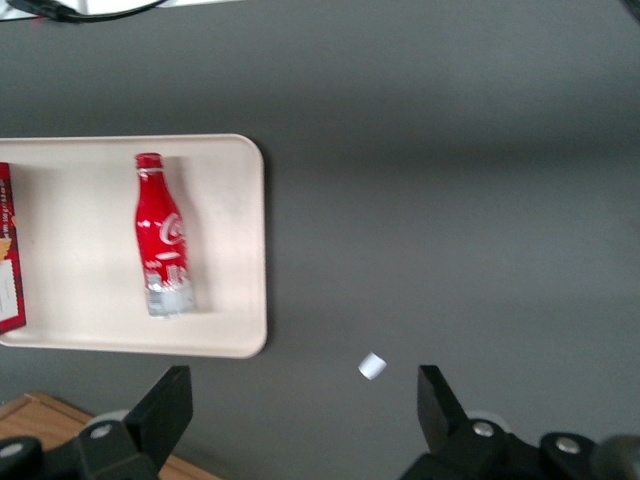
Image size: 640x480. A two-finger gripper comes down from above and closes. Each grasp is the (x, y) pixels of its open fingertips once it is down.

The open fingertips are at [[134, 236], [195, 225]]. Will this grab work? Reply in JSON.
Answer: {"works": true}

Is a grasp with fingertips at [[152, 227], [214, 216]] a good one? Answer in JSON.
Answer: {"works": false, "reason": "finger_hits_object"}

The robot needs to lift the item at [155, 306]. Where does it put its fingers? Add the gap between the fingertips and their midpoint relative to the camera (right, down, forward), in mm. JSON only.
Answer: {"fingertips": [[133, 243], [200, 241]], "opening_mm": 88, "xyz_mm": [-193, 2, 470]}

